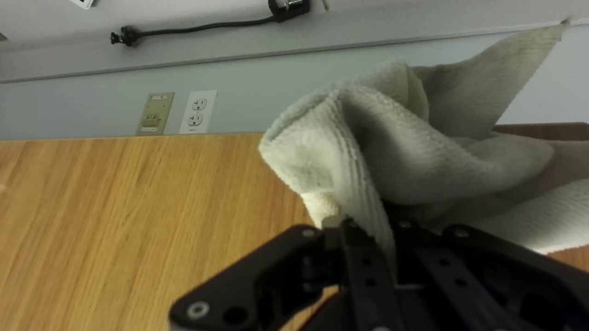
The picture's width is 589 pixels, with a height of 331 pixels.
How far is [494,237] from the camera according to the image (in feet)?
0.383

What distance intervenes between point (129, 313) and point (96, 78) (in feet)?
2.851

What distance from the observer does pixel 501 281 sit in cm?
10.5

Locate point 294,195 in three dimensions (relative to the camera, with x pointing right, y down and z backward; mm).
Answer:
(-1, 17, -199)

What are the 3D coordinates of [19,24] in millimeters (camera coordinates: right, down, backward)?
(-748, -384, -912)

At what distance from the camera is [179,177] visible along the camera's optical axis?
0.228 m

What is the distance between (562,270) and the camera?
0.099 meters

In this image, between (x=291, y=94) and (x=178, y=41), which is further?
(x=178, y=41)

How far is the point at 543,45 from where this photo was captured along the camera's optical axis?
13.3cm

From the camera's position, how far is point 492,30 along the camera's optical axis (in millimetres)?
632

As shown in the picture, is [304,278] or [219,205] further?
[219,205]

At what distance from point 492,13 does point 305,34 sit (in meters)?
0.368

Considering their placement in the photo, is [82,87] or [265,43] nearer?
[265,43]

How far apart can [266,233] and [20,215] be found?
0.199 m

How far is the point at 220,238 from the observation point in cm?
20.0

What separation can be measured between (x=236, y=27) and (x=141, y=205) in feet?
2.234

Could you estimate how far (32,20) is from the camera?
0.894 metres
